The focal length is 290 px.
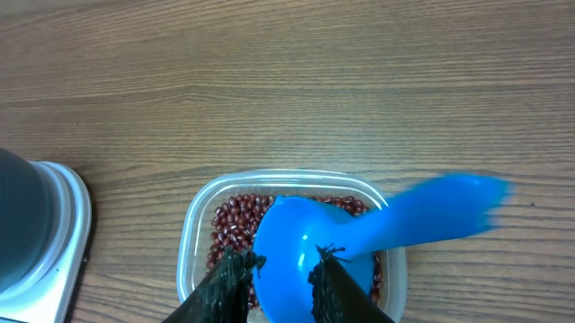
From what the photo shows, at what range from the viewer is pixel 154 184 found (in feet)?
1.069

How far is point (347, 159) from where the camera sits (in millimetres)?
288

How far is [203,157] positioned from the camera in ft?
1.059

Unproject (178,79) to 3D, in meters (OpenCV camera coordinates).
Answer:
(-0.134, -0.101, 0.363)

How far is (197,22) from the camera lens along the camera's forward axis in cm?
38.6

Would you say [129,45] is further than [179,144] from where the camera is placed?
Yes

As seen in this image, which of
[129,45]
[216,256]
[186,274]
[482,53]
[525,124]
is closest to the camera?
[186,274]

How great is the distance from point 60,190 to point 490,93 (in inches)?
17.50

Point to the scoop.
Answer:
(287, 228)

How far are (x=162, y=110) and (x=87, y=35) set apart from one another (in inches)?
7.91

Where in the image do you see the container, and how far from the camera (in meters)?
[194,223], 0.224 meters

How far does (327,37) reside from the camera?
1.105 feet

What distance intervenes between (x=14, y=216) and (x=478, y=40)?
0.461 m

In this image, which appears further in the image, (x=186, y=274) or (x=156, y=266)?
(x=156, y=266)

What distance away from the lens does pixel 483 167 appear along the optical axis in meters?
0.260

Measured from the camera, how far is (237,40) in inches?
14.26

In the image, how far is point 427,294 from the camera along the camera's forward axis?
0.239 meters

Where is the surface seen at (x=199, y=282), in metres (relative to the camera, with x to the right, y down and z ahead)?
(-0.066, 0.093, 0.221)

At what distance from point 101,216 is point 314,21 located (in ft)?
1.096
